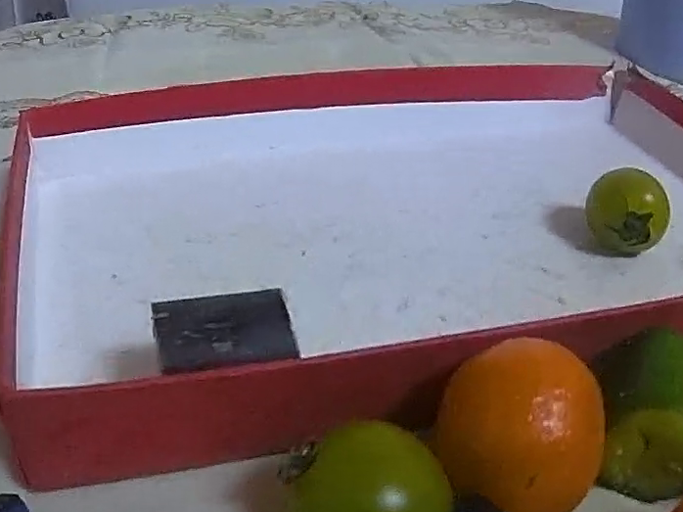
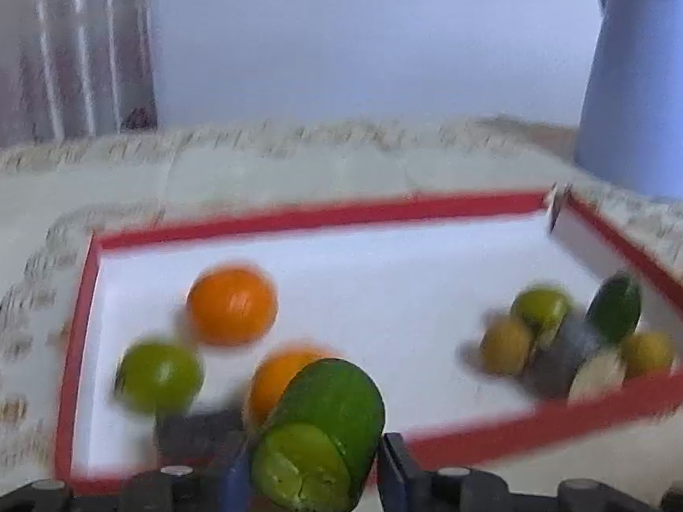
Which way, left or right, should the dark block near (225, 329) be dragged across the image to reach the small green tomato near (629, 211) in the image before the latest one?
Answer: right
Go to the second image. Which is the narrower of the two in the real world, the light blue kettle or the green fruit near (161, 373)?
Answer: the green fruit
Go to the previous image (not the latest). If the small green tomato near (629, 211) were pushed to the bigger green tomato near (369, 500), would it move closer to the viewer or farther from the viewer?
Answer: closer
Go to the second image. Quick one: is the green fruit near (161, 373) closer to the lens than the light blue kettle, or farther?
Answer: closer
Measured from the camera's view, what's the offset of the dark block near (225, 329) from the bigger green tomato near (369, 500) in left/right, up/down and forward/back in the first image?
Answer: left: 29mm, up: 34mm, forward: 32mm
